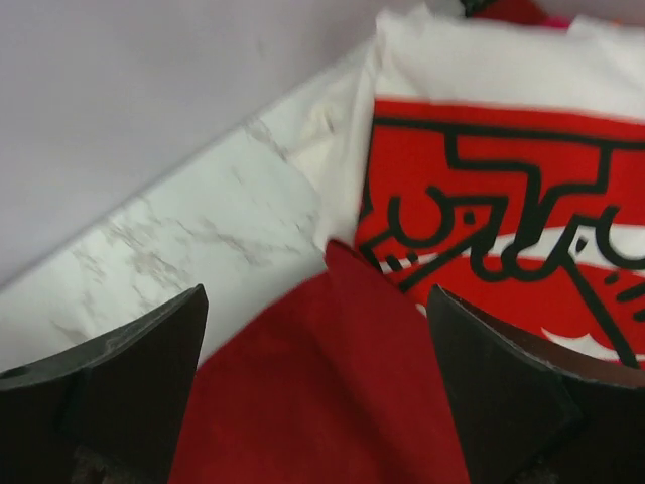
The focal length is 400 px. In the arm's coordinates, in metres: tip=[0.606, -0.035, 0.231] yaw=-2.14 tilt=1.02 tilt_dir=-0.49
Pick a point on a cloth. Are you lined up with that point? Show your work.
Cloth: at (326, 393)
Going straight down, the gripper lands at: (346, 300)
Gap right in the image ≈ -0.018 m
Gap up in the image ≈ -0.081 m
Image right, in the arm's axes = (cos(yaw), sin(yaw)) = (cos(-2.14), sin(-2.14)) = (-0.539, -0.842)
Image up, in the arm's axes = (-sin(yaw), cos(yaw)) = (0.842, -0.539)
Move = gap right × image right + gap up × image up = -0.018 × (-0.539, -0.842) + (-0.081) × (0.842, -0.539) = (-0.058, 0.059) m
Target = tip + move = (0.606, -0.035) + (-0.058, 0.059) = (0.548, 0.024) m
Length of the move = √((-0.058)² + 0.059²) = 0.083 m
Lined up (within 0.02 m)? 0.083 ≥ 0.02, so no
